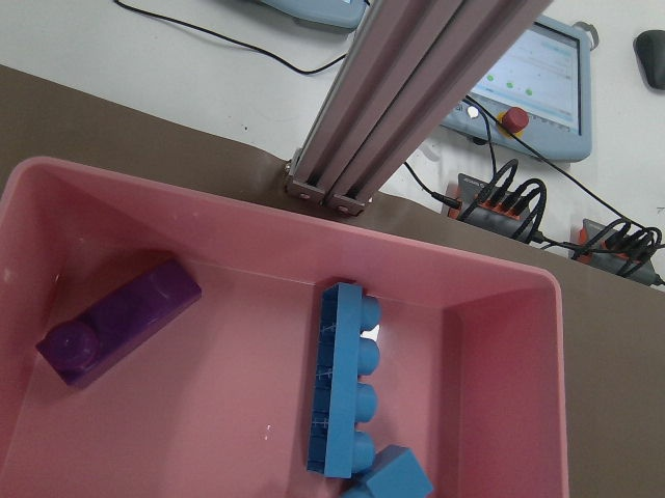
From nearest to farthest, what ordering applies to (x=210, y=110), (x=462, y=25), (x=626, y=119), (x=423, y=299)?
(x=462, y=25) → (x=423, y=299) → (x=210, y=110) → (x=626, y=119)

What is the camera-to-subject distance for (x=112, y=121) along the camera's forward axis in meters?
0.367

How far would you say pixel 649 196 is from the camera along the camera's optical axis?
0.672 m

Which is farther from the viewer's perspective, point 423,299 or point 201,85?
point 201,85

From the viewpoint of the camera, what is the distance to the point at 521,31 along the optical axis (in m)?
0.209

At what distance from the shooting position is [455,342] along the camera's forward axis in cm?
39.2

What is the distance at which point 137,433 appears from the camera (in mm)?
307

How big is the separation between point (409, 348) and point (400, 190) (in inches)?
8.77

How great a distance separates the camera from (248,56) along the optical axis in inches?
21.54

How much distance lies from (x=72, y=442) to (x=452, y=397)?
0.873 ft

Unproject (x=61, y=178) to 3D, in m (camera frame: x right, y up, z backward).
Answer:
(-0.144, 0.039, -0.257)

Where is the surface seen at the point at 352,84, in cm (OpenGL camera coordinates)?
(1.1, 9.0, -25.9)

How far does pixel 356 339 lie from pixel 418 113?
0.155 meters

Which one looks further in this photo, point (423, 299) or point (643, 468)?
point (643, 468)

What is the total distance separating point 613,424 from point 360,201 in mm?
293

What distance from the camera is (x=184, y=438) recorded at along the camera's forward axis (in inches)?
12.35

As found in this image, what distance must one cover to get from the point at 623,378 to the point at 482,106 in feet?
1.107

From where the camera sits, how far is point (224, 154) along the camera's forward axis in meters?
0.383

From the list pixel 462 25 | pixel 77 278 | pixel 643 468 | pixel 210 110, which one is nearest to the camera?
pixel 462 25

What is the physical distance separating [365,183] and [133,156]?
0.175m

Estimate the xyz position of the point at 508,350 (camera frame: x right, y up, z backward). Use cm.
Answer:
(12.4, -7.0, -34.2)

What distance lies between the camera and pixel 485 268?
31.4 cm

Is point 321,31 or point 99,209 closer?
point 99,209
